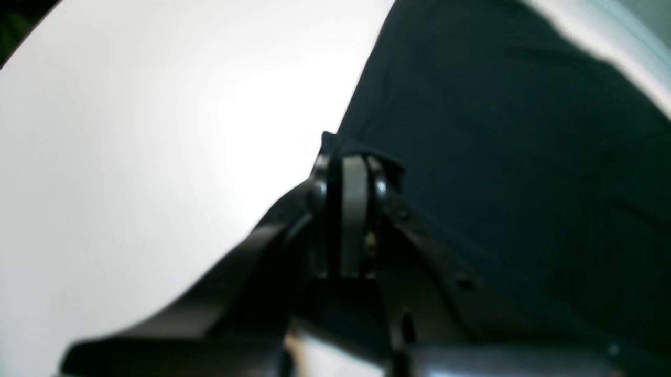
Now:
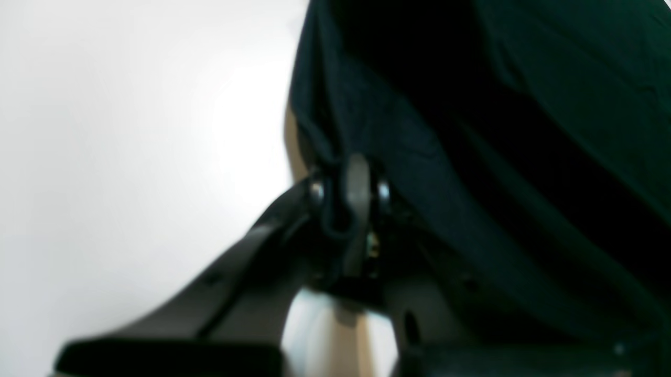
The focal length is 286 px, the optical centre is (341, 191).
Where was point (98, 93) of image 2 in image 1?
[224, 178]
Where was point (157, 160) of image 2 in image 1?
[250, 214]
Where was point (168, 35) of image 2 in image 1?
[260, 147]
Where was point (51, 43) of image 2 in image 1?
[204, 152]
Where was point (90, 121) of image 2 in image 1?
[220, 192]
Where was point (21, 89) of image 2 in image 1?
[188, 176]
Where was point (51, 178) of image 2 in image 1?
[199, 221]
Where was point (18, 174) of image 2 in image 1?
[184, 219]
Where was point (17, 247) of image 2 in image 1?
[180, 256]
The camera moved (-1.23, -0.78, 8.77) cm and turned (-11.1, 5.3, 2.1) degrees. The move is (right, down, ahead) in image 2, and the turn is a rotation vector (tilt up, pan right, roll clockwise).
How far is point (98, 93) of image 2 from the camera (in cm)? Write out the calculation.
Same point in image 1: (224, 178)
Lens distortion: small
Without the rotation = (224, 178) rotated by (11.1, -5.3, -2.1) degrees = (186, 125)
Shift in x = 186 − 98 = 88 px
Pixels from centre = 186 − 341 = -155 px
Depth = (focal length × move right − pixels from centre × move ahead) / shift = (286 × (-1.23) − (-155) × 8.77) / 88 = (-351.78 − (-1359.35)) / 88 = 1007.57 / 88 = 11.4 cm
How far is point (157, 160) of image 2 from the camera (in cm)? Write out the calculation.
Same point in image 1: (250, 214)
Lens distortion: small
Without the rotation = (250, 214) rotated by (11.1, -5.3, -2.1) degrees = (220, 162)
Shift in x = 220 − 157 = 63 px
Pixels from centre = 220 − 341 = -121 px
Depth = (focal length × move right − pixels from centre × move ahead) / shift = (286 × (-1.23) − (-121) × 8.77) / 63 = (-351.78 − (-1061.17)) / 63 = 709.39 / 63 = 11.3 cm
